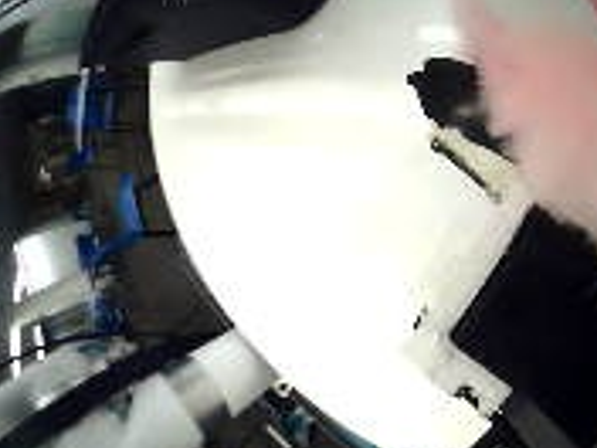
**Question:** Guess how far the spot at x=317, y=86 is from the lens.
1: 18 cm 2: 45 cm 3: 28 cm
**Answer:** 1

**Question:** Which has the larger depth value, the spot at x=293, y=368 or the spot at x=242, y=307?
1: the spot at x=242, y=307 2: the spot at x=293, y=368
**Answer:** 1

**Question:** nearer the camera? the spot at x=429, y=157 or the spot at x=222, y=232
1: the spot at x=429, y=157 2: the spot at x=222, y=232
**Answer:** 1

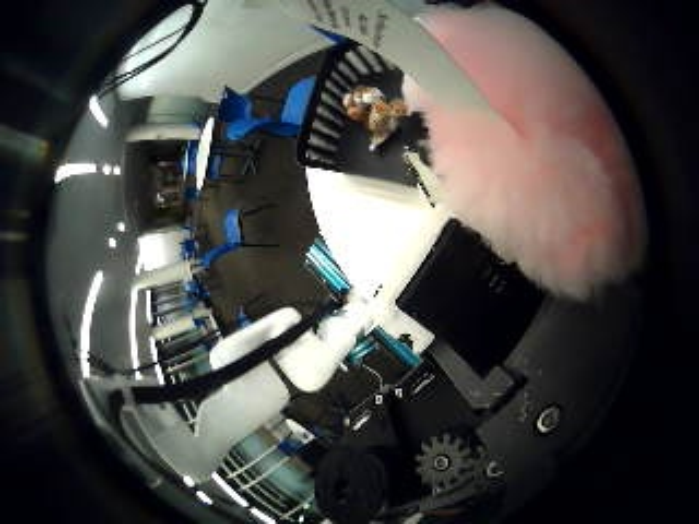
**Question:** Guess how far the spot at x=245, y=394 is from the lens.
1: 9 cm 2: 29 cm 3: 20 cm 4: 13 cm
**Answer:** 3

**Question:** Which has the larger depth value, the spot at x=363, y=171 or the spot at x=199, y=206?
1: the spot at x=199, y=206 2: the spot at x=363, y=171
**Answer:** 1

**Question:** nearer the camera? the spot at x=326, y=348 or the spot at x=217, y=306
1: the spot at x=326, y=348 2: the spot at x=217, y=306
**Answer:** 1

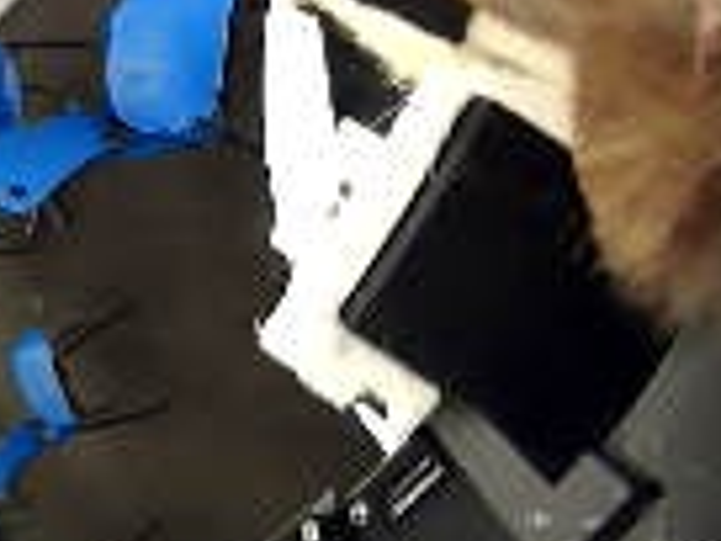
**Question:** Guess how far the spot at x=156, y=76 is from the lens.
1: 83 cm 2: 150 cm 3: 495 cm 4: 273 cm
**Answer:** 1

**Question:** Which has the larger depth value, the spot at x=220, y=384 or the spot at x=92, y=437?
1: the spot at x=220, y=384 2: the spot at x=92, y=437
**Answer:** 2

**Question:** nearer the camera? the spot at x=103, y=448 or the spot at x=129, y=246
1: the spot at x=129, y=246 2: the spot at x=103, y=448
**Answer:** 1

